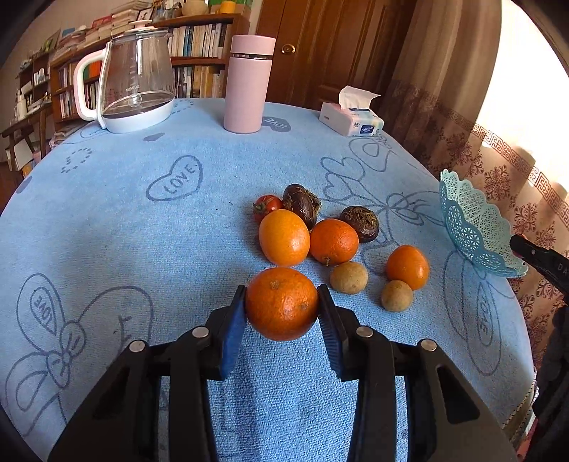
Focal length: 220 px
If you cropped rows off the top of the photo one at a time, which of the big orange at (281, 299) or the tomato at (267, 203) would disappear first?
the tomato
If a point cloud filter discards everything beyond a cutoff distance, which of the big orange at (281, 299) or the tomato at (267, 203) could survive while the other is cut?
the big orange
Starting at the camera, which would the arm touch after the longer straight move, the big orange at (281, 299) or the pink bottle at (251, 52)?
the pink bottle
